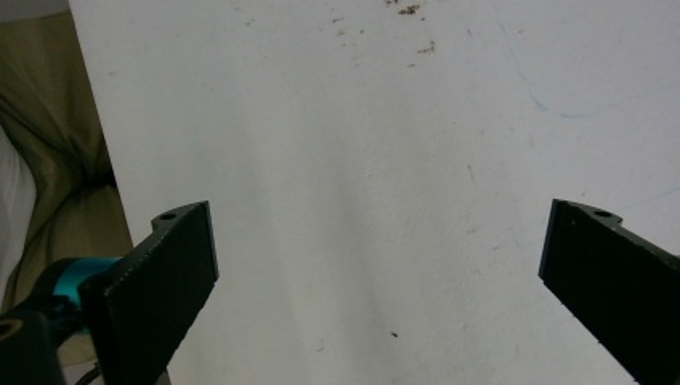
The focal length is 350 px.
Operator: Distance of the table seen at (361, 145) from the lens?
Robot: The camera is 24.8 centimetres from the table seen at (361, 145).
Operator: how far the surface at (510, 236) from the table seen at (361, 145)
Robot: My estimate is 12.2 centimetres.
Operator: What distance is the surface at (149, 324) from the camera at?
Robot: The depth is 6.7 centimetres.
Operator: Which one is closer up, the surface at (60, 199) or the surface at (592, 16)?
Robot: I'd say the surface at (592, 16).
Operator: Is the surface at (538, 345) less than 53 centimetres away from where the picture was taken?
Robot: yes
